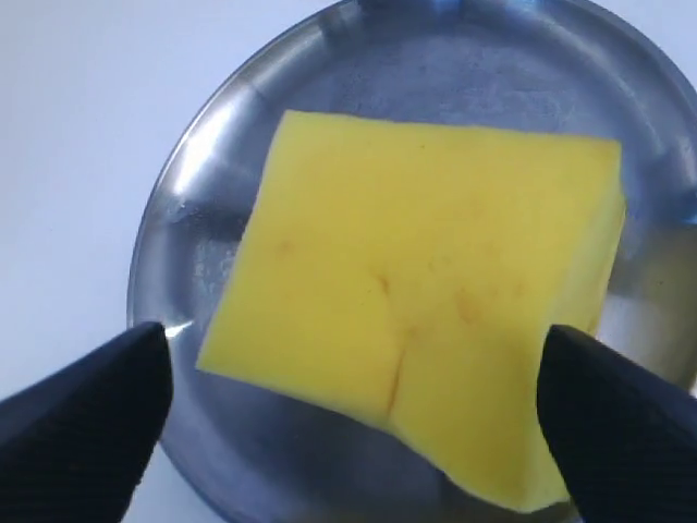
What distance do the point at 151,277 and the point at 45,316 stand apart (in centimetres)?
7.5

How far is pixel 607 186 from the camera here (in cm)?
13.8

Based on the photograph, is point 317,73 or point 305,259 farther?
point 317,73

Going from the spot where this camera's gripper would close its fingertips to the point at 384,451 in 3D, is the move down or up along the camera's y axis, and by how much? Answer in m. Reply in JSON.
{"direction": "down", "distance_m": 0.045}

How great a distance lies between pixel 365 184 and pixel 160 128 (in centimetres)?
18.5

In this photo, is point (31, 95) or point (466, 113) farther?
point (31, 95)

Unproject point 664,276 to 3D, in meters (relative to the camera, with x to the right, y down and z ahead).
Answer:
(0.107, 0.012, 0.183)

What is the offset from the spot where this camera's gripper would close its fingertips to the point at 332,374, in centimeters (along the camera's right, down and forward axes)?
(-0.5, 0.3, 2.6)

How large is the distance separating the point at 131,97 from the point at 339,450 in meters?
0.24

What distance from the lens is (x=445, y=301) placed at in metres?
0.14

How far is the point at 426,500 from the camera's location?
7.43 inches

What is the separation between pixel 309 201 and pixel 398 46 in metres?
0.12

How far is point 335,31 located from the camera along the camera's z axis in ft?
0.88

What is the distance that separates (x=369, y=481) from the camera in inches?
7.80

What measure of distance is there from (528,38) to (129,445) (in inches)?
8.81

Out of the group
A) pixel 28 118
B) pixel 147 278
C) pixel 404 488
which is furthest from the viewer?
pixel 28 118

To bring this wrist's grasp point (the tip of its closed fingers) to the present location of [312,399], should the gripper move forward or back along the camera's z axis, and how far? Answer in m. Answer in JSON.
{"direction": "forward", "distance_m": 0.029}

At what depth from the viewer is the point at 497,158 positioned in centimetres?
14.9

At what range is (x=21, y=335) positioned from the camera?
290mm

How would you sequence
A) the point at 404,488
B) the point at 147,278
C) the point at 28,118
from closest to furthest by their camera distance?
the point at 404,488, the point at 147,278, the point at 28,118

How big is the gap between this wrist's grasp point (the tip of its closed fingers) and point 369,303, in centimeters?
3.3

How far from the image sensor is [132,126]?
311mm

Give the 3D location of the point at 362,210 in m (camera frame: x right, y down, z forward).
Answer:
(0.004, -0.009, 0.158)

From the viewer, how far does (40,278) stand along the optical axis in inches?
11.82

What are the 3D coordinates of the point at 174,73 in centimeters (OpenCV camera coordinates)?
(-9.9, -9.6, 31.2)

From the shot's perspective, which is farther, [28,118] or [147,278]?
[28,118]

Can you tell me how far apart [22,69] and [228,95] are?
0.20 metres
